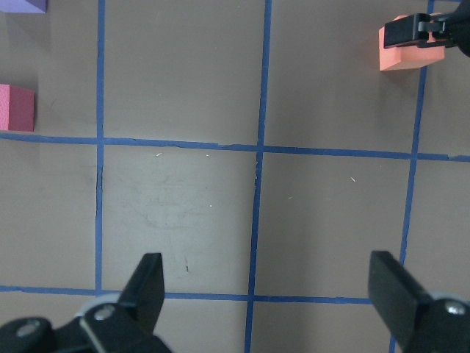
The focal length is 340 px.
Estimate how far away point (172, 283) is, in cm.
54.3
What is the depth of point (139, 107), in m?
0.511
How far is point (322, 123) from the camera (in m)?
0.522
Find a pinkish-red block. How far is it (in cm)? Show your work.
Position in the image: (17, 101)
Opposite edges: (17, 87), (17, 130)
Span in the image = 130 - 87 = 43 px
Actual span ≈ 6.1 cm
Distance from the camera = focal length × actual span / span in the image = 340 × 6.1 / 43 = 48.2 cm
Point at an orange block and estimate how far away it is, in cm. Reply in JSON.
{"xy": [395, 58], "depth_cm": 46.9}
